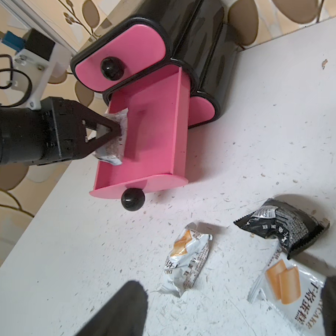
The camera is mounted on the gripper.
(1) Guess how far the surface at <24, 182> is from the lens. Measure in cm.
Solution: 77.6 cm
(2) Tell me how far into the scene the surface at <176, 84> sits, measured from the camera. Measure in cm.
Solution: 37.7 cm
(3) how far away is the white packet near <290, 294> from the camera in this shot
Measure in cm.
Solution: 19.1 cm
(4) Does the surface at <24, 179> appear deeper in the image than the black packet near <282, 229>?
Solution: yes
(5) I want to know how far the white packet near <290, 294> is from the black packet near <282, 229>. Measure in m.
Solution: 0.051 m
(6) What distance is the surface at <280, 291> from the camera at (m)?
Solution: 0.198 m
